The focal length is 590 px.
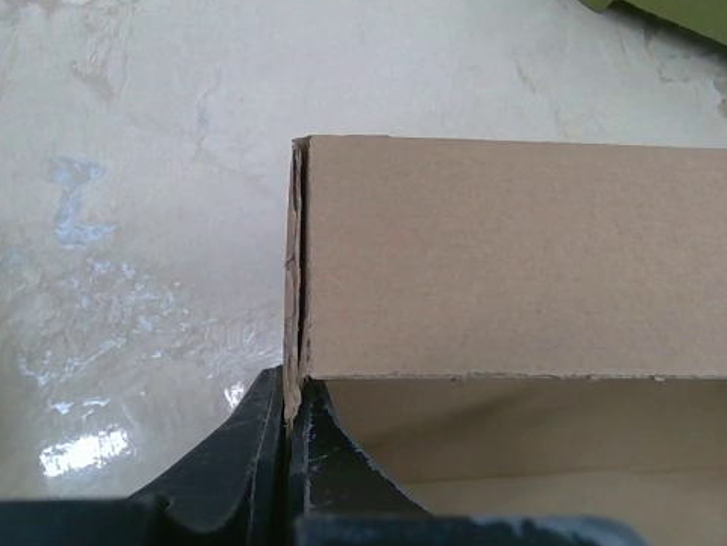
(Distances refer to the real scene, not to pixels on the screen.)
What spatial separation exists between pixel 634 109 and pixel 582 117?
4.2 centimetres

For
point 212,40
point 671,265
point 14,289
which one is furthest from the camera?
point 212,40

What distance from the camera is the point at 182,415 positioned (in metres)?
0.302

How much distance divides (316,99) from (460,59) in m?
0.107

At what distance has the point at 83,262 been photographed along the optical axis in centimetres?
31.4

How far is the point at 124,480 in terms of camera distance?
287 mm

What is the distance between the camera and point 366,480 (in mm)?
81

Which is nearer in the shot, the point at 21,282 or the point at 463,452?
the point at 463,452

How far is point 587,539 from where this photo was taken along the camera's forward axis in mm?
33

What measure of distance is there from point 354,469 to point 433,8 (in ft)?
1.304

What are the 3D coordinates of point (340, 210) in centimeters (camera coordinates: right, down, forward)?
(-0.5, -1.3, 12.3)

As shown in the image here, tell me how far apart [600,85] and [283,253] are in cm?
26.1

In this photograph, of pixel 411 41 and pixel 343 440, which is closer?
pixel 343 440

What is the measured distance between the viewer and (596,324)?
112mm

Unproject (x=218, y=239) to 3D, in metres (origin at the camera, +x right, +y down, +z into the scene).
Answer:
(-0.084, -0.019, 0.334)

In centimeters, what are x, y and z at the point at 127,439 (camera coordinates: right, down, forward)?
(-12.1, 8.6, 29.3)

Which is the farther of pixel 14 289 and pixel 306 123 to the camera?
pixel 306 123

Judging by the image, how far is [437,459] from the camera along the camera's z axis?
0.252 meters

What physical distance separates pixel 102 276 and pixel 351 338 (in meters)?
0.249

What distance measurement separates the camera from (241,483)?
79 millimetres

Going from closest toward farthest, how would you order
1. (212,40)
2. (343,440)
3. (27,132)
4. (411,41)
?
(343,440), (27,132), (212,40), (411,41)

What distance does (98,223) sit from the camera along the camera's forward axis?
0.322m

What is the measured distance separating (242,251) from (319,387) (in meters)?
0.218
